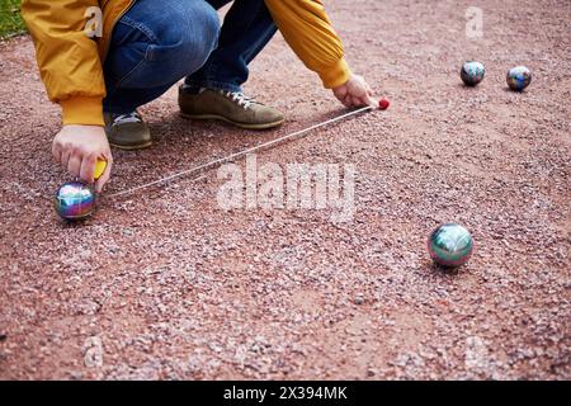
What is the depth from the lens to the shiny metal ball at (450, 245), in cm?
197.2
